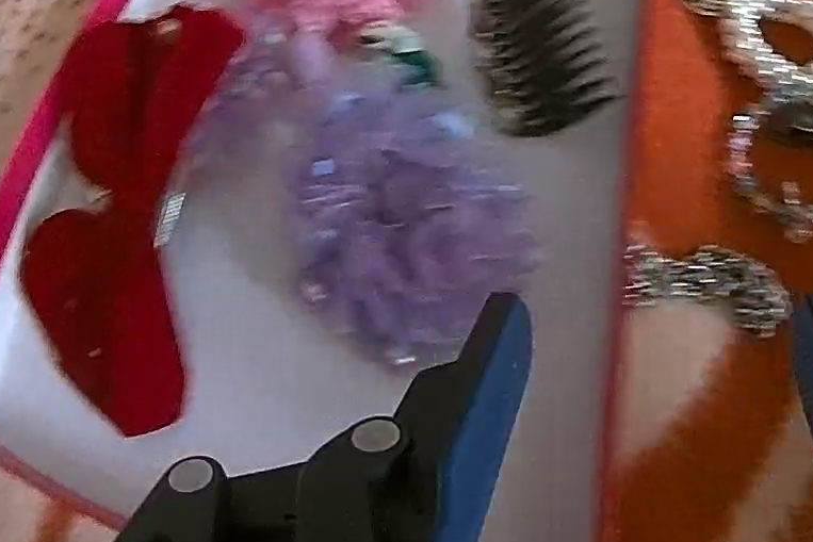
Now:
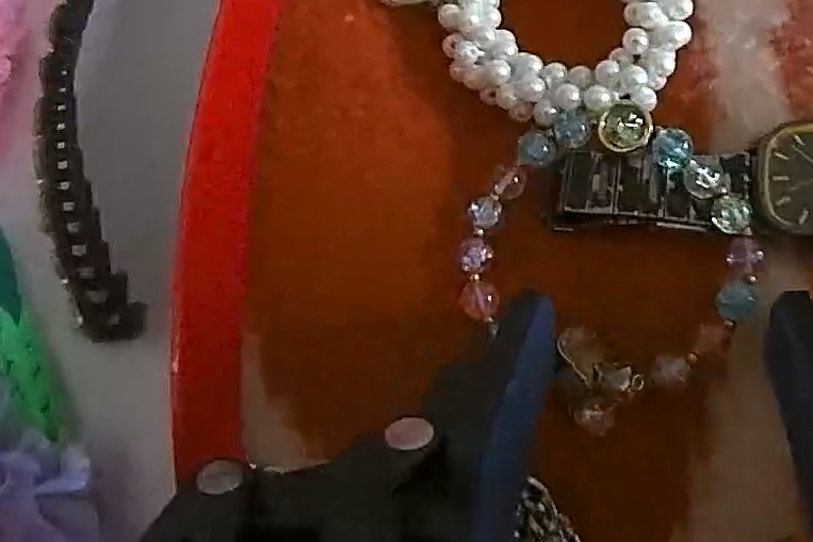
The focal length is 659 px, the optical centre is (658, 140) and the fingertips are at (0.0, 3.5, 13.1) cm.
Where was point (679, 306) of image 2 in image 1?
out of view
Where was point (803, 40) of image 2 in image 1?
out of view
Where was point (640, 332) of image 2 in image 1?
out of view
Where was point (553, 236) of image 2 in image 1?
[779, 144]
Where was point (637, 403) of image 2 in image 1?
out of view
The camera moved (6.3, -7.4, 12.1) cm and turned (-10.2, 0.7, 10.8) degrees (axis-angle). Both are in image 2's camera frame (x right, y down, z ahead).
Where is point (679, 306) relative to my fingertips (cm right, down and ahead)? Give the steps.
Same point in image 1: out of view, so can't triangulate
Depth by eye ≈ 12.9 cm
Right of the camera = (x - centre x) × depth / focal length = (679 - 658) × 12.9 / 659 = 0.4 cm
Down from the camera = (y - centre y) × depth / focal length = (306 - 140) × 12.9 / 659 = 3.2 cm
From the fingertips = (right, down, depth) - fingertips = (0.4, 3.2, 12.9) - (0.0, 3.5, 13.1) = (0.4, -0.3, -0.2) cm
Would closing now pinch that exact spot? yes
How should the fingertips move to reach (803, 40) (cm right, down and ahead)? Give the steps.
Same point in image 1: out of view, so can't triangulate
Depth by eye ≈ 15.1 cm
Right of the camera = (x - centre x) × depth / focal length = (803 - 658) × 15.1 / 659 = 3.3 cm
Down from the camera = (y - centre y) × depth / focal length = (40 - 140) × 15.1 / 659 = -2.3 cm
From the fingertips = (right, down, depth) - fingertips = (3.3, -2.3, 15.1) - (0.0, 3.5, 13.1) = (3.3, -5.8, 2.0) cm
Would closing now pinch that exact spot? no
